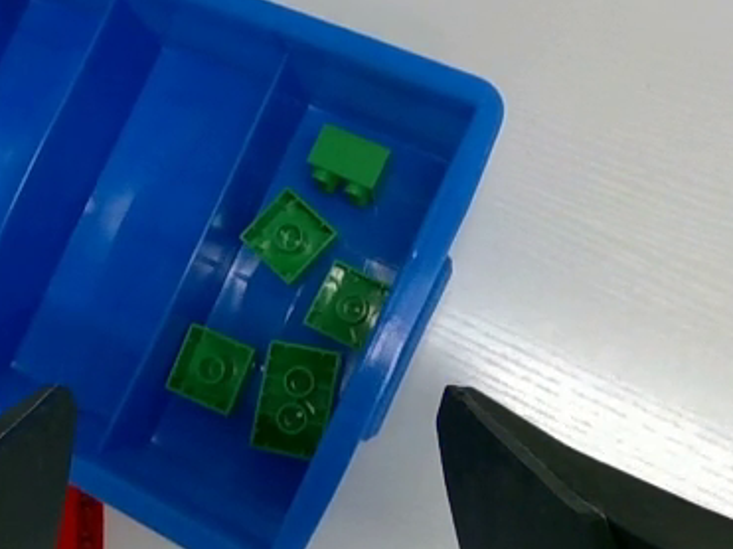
Q: Edge to edge, how wide is the green plastic brick near 212,364?
(a) 7.6 cm
(b) 4.8 cm
(c) 1.9 cm
(d) 3.0 cm
A: d
